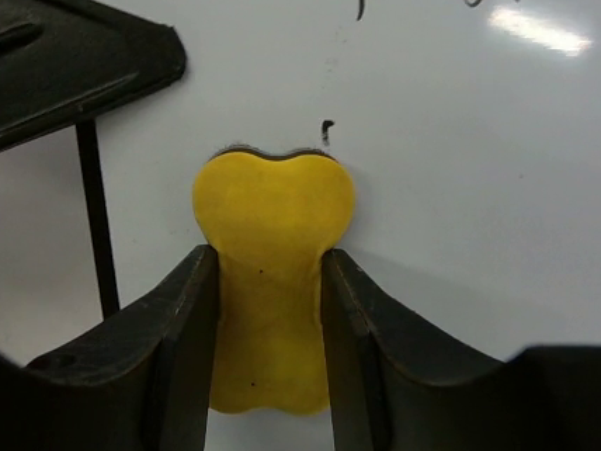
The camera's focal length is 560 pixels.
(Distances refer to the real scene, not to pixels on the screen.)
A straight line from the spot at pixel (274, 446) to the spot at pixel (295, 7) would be 12.8 centimetres long.
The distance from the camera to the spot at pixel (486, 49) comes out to 13.6 centimetres.
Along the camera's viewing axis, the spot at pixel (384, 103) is 14.0 centimetres out.
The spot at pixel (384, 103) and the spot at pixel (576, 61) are 4.9 centimetres apart.
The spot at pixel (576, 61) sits 13.8 centimetres from the camera.
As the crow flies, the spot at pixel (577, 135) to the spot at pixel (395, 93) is 4.9 centimetres.
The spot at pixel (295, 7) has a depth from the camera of 13.1 centimetres.
